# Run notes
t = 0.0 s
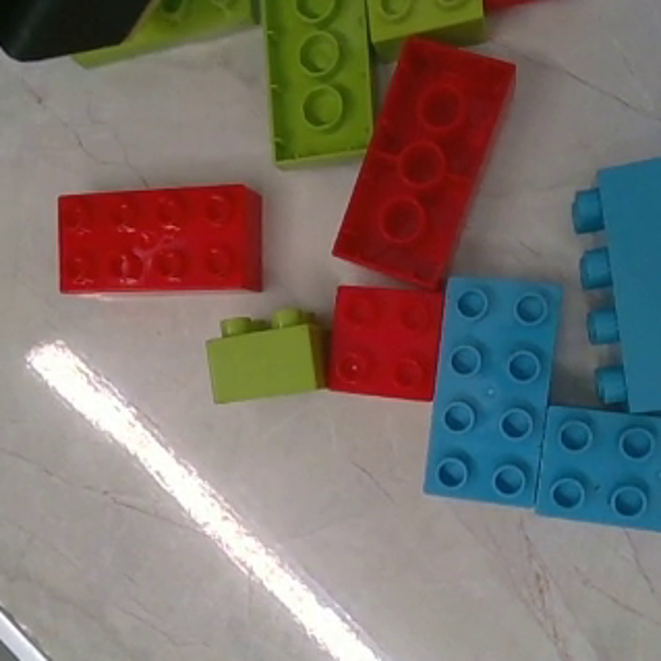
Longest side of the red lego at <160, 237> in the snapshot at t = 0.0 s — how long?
6.7 cm.
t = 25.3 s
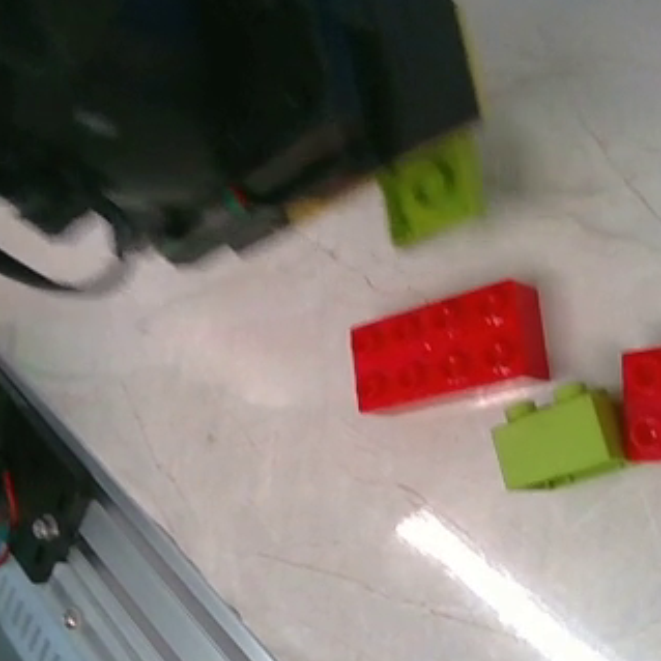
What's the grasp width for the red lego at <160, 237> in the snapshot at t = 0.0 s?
3.1 cm.
